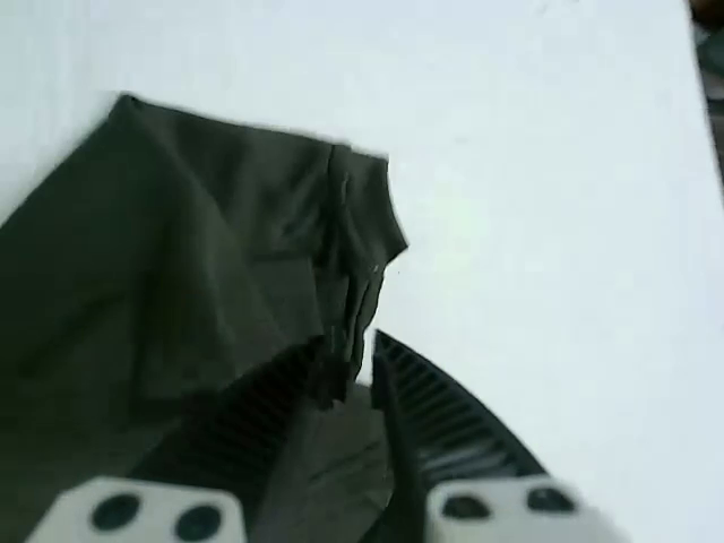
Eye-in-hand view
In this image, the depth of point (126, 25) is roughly 227 mm.
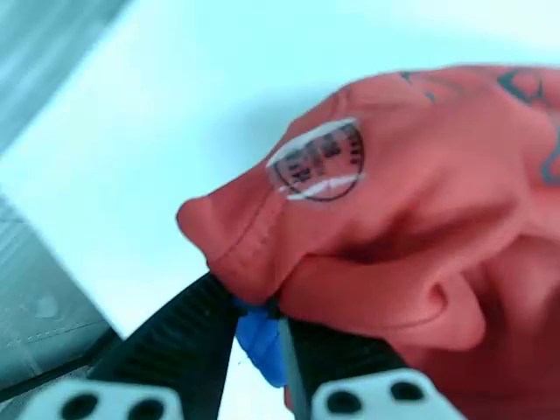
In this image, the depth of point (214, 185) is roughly 310 mm.
